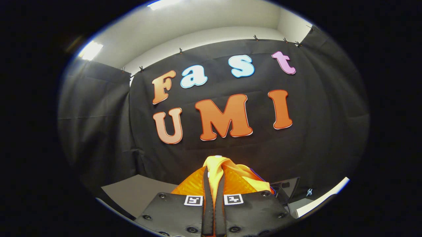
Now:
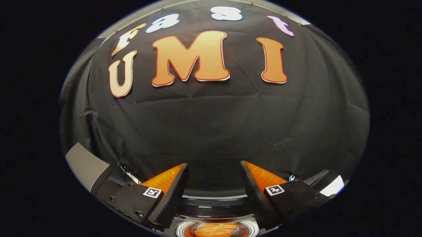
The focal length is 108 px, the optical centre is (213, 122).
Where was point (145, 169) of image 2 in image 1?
hidden
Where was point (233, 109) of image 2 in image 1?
[257, 152]
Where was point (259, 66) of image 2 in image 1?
[271, 119]
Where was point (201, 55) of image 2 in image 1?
[233, 118]
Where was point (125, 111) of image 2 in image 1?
[174, 154]
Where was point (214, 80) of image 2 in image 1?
[243, 136]
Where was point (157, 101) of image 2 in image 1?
[205, 150]
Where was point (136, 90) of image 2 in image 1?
[185, 140]
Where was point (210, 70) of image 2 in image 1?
[240, 129]
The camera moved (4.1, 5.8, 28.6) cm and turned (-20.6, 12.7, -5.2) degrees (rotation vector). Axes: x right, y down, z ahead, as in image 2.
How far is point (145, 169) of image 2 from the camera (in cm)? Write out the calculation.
In image 1: hidden, so can't triangulate
Depth ≈ 70.9 cm
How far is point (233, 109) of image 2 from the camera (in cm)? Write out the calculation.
In image 1: (257, 152)
Lens distortion: too large to triangulate
Depth ≈ 49.3 cm
